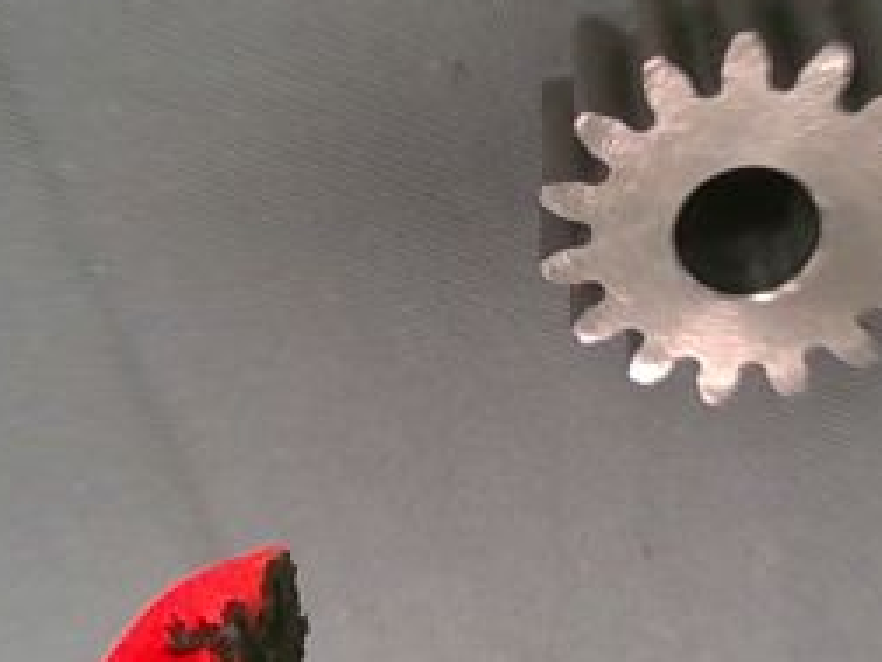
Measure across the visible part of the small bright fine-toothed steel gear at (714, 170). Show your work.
Real size ≈ 4.8 cm
Edge pixels: (604, 23), (860, 365)
Size in the image = sqrt((860 - 604)^2 + (365 - 23)^2) = 427 px
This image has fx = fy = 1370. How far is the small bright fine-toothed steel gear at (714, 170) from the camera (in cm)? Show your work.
Depth = focal length * real size / size in the image = 1370 * 4.8 / 427 = 15.4 cm
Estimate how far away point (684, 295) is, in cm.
14.7
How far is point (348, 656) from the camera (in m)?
0.211
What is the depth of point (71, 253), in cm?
17.1
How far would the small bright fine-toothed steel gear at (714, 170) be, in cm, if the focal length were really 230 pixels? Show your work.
Depth = focal length * real size / size in the image = 230 * 4.8 / 427 = 2.6 cm
